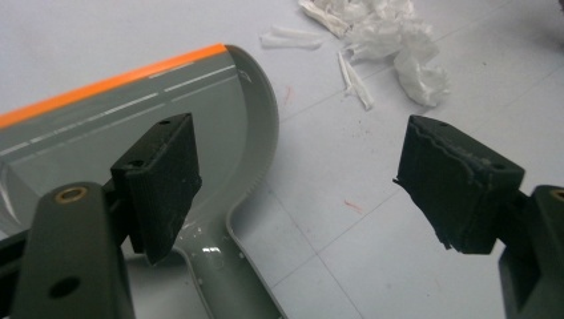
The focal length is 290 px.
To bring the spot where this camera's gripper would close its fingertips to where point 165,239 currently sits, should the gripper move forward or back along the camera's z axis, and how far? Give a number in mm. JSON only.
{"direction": "back", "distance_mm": 26}

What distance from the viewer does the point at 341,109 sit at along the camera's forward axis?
0.231 metres

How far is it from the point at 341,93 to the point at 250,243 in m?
0.141

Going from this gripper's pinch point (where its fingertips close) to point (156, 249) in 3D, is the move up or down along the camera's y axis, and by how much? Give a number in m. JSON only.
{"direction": "down", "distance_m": 0.030}

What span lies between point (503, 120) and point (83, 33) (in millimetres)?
359

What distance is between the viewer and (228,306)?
0.508 feet

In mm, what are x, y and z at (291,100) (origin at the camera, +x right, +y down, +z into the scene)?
(8, -47, 229)

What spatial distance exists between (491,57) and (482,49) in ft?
0.041

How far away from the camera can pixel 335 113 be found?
22.8 centimetres

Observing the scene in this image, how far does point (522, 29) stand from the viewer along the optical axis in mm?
318

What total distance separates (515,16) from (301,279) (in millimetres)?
382

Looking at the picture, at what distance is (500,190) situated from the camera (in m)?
0.071

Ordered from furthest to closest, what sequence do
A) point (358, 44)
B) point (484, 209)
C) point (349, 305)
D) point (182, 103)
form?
point (358, 44) → point (182, 103) → point (349, 305) → point (484, 209)

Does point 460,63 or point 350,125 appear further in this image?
point 460,63

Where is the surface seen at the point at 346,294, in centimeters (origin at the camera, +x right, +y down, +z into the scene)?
(3.7, 7.8, 16.6)

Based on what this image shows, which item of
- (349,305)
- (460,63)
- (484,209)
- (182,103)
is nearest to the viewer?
(484,209)

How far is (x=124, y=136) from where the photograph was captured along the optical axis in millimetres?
196

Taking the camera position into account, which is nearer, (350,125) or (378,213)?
(378,213)

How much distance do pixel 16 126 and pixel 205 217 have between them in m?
0.141

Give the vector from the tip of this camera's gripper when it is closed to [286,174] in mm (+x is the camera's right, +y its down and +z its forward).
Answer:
(-2, 15, 90)

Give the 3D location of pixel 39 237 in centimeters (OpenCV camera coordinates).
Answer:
(-4.9, 1.6, 5.8)

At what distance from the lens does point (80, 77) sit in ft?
0.698

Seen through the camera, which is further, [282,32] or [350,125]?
[282,32]

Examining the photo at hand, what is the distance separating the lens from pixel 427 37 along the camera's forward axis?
22.5cm

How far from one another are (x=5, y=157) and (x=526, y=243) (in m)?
0.255

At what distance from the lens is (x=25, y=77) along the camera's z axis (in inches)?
8.13

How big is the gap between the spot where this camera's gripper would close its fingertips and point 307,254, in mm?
92
